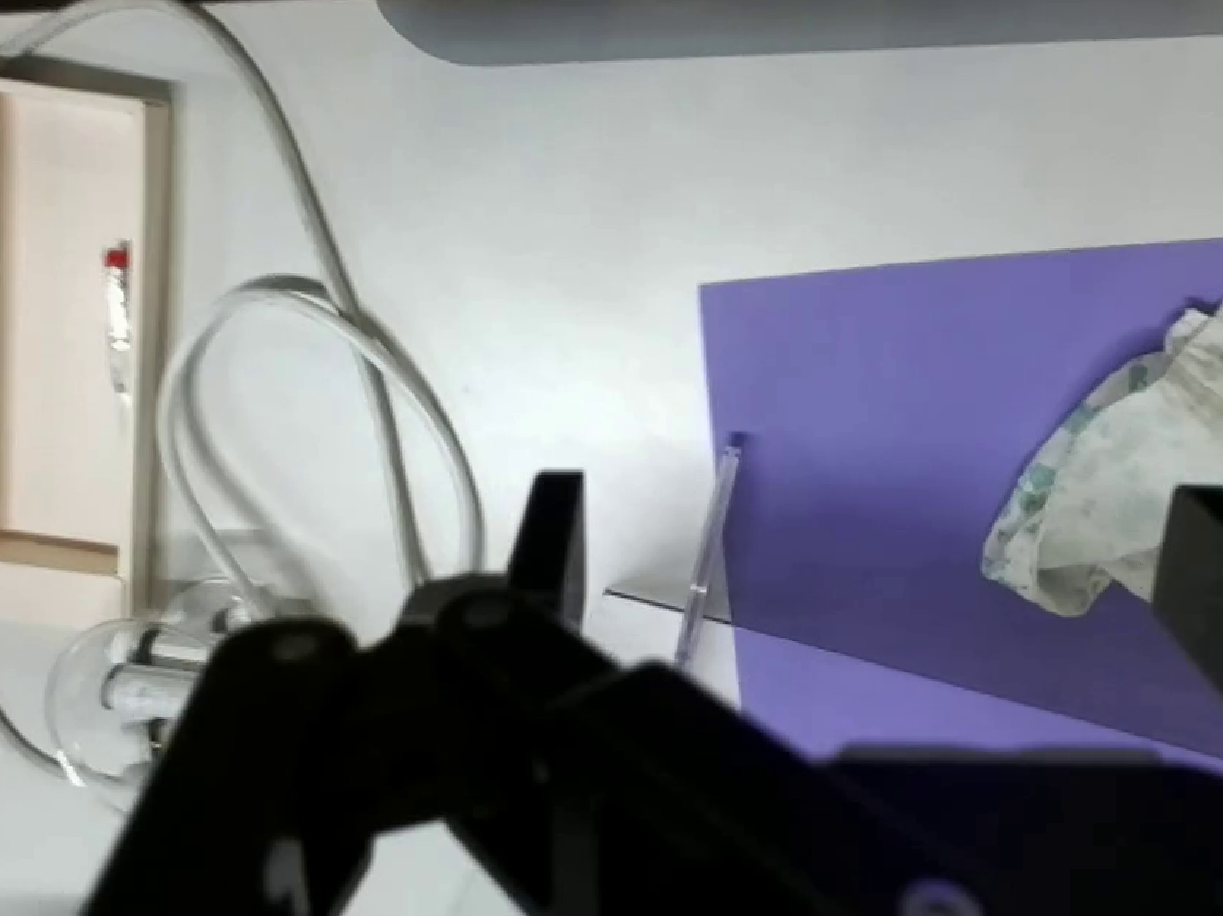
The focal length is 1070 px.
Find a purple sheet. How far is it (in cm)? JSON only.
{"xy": [896, 373], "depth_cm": 51.8}
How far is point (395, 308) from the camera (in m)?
0.549
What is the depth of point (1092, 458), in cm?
48.7
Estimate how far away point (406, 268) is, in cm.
54.3
